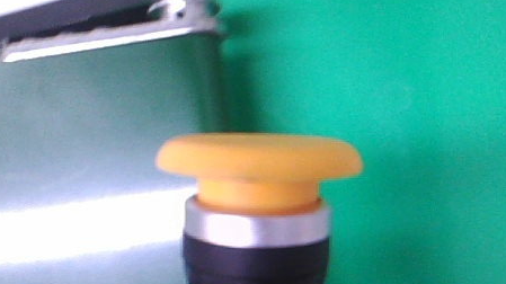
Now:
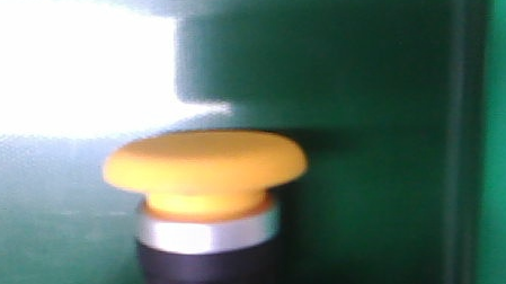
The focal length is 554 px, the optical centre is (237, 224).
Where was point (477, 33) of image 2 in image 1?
[216, 90]
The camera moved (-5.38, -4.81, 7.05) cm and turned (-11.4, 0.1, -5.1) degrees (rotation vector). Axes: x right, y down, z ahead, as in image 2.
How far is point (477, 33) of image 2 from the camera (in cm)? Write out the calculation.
Match in image 1: (216, 90)
Lens distortion: small
Without the rotation = (216, 90) rotated by (11.4, -0.1, 5.1) degrees = (231, -36)
Disparity in x = 231 - 477 = -246 px
Pixels from centre = 231 - 237 = -6 px
Depth = (focal length × move right - pixels from centre × move ahead) / disparity = (554 × (-5.38) - (-6) × 7.05) / (-246) = (-2980.52 - (-42.3)) / (-246) = -2938.22 / (-246) = 11.9 cm
